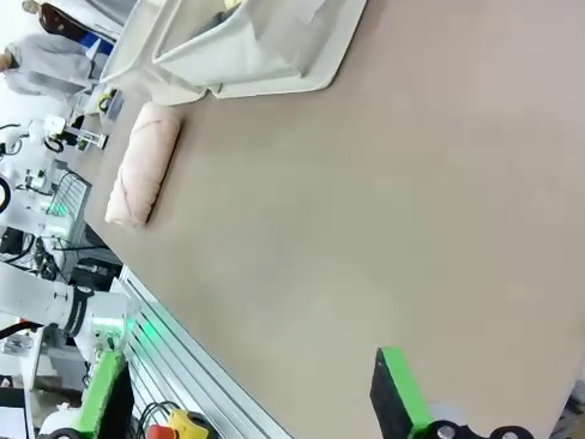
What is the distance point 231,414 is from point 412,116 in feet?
1.690

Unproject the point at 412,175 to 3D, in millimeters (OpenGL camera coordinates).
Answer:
(97, 36, -342)

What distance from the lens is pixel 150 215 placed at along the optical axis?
720 mm

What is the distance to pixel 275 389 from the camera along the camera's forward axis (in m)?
0.378

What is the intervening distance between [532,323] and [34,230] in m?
2.179

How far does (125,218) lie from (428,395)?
1.859 ft

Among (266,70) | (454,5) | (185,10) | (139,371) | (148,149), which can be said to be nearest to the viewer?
(454,5)

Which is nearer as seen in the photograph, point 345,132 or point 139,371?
point 345,132

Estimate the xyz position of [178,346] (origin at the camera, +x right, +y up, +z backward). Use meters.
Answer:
(-0.225, -0.249, -0.814)

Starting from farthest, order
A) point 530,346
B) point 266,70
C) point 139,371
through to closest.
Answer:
1. point 139,371
2. point 266,70
3. point 530,346

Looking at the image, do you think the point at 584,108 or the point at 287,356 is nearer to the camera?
the point at 584,108

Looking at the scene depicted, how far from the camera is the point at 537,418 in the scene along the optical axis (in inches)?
8.32

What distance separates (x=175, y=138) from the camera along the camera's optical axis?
2.346 feet

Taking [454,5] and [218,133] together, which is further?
[218,133]

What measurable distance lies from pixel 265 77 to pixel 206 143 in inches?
7.56

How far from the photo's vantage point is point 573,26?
0.852 feet

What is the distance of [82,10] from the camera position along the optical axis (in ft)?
5.524

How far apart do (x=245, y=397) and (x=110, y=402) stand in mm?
563

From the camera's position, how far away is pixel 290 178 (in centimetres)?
45.8

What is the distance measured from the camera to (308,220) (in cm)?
41.7

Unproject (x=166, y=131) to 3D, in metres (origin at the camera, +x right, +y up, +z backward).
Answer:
(-0.206, 0.148, -0.690)

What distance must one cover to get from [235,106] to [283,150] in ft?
0.533

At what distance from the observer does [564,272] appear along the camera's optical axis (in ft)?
0.755
